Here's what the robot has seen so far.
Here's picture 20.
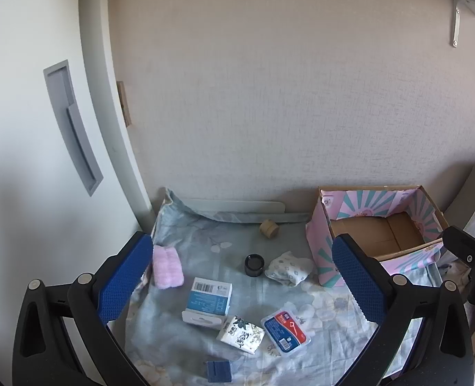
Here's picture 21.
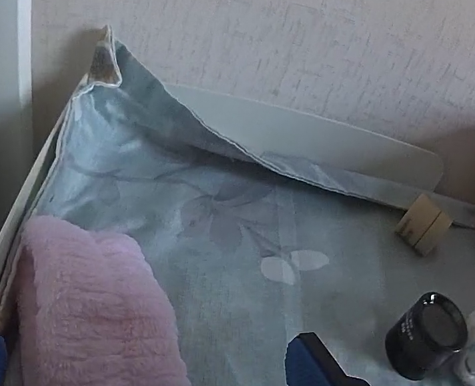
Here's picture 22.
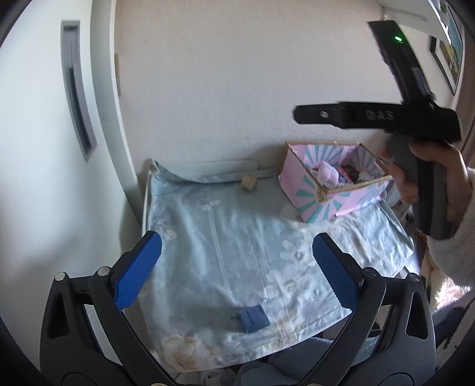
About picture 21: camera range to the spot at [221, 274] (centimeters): 19.1
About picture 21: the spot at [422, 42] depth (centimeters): 25.0
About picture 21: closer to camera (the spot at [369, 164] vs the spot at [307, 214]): spot at [307, 214]
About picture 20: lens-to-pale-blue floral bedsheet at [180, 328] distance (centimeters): 28.9
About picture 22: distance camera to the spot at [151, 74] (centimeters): 26.4
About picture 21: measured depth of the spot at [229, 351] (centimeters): 16.0
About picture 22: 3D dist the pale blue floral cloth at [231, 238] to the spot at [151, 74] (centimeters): 36.3
